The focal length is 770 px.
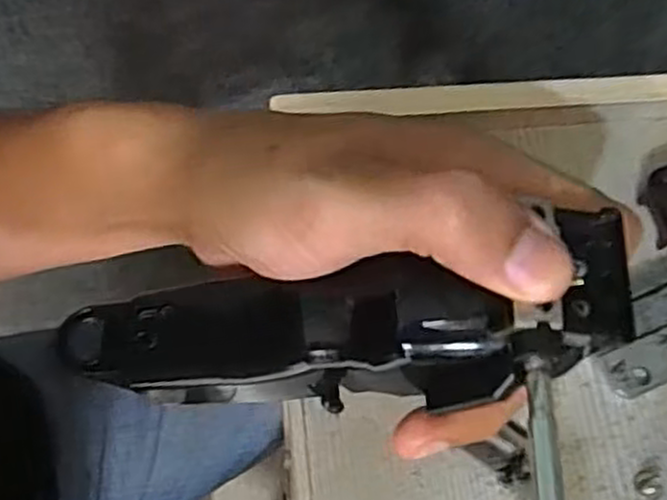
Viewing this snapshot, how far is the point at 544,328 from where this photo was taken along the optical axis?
7.09 inches

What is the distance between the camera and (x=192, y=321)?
0.240m

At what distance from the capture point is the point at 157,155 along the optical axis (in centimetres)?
23.4

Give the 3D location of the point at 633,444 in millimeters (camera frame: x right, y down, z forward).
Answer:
(99, 65, 250)

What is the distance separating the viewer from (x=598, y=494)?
0.241 metres

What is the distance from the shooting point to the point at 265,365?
0.223m

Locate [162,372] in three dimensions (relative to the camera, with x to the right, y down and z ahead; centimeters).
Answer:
(-5.3, 3.9, 23.8)

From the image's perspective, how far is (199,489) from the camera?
0.618 m

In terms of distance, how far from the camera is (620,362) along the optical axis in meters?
0.259

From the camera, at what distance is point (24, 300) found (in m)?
0.879

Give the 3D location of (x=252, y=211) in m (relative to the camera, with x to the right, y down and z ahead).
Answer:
(-0.021, -0.010, 0.206)

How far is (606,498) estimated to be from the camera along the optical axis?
24.1cm
